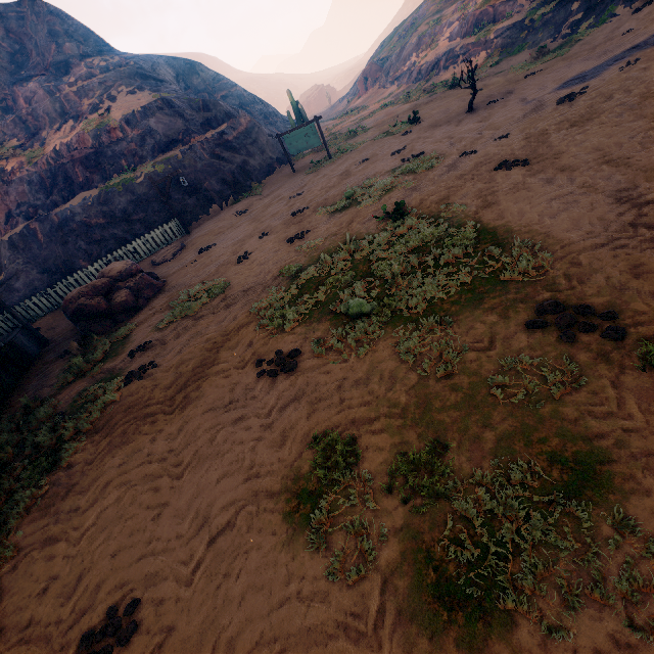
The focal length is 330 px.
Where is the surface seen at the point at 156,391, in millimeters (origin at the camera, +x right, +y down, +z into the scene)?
(-3238, 1235, 6223)

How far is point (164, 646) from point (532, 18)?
30.4 m

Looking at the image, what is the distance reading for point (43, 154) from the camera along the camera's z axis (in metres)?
21.9

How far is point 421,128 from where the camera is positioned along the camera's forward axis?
15.4 metres

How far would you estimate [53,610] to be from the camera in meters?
3.60

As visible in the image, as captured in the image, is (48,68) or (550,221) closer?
(550,221)

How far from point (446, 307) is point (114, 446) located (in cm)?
581

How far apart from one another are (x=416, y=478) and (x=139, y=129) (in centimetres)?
2627

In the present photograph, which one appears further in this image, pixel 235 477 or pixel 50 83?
pixel 50 83

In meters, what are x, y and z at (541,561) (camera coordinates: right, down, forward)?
(1.53, 1.67, 2.33)

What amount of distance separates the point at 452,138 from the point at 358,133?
1256cm

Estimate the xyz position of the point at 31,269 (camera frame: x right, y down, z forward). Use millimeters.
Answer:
(-15889, -3101, 17562)

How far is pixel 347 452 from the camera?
3713 millimetres

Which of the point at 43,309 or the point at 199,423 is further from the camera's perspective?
the point at 43,309

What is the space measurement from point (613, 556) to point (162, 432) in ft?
18.0

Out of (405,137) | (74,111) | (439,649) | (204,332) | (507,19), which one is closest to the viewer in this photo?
(439,649)

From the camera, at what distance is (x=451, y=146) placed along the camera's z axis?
11133 mm

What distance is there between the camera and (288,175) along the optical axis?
2006 centimetres

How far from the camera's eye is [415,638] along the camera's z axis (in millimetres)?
2338

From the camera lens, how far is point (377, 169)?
12.8 metres

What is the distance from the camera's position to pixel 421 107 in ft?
65.6

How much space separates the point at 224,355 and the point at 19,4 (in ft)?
163

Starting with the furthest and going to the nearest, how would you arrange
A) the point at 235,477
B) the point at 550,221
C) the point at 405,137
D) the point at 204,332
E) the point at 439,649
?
the point at 405,137
the point at 204,332
the point at 550,221
the point at 235,477
the point at 439,649
